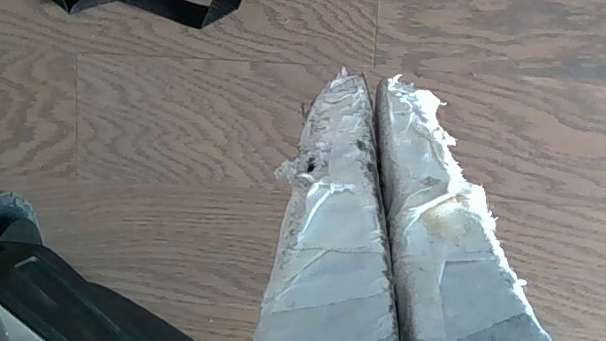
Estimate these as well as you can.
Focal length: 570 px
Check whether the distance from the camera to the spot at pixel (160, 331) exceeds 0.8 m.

no

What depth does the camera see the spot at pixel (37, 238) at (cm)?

Its depth is about 59.4 cm.

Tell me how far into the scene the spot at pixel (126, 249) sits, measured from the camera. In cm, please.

Approximately 61.8 cm.

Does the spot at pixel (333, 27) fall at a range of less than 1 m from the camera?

yes

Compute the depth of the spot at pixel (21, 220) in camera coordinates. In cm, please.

It's roughly 57.3 cm from the lens.

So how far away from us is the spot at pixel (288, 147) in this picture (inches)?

The depth is 23.1 in.

